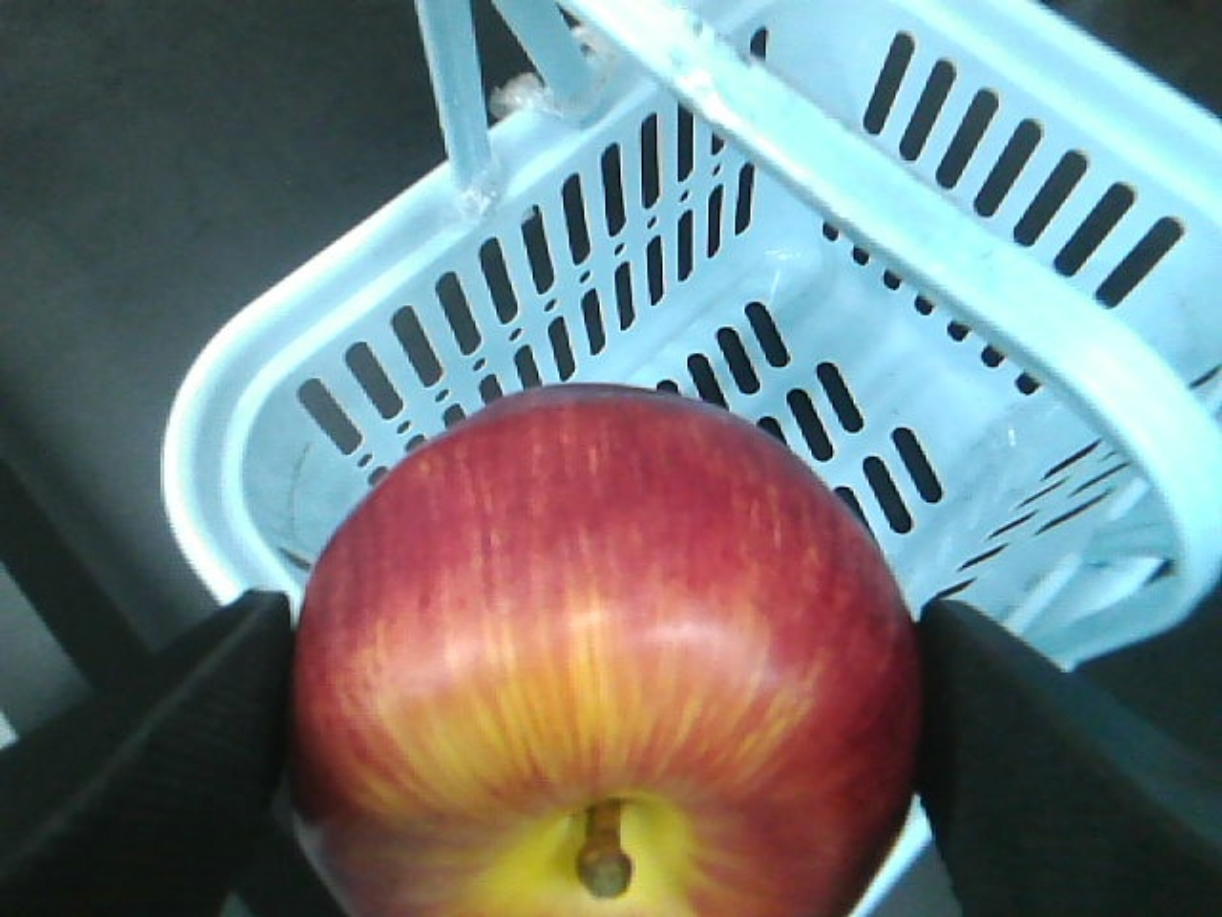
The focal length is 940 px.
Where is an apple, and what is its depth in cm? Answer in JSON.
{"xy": [608, 673], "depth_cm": 9.9}
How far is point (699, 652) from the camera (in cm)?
10.1
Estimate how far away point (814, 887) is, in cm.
11.1
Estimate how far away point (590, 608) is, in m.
0.102
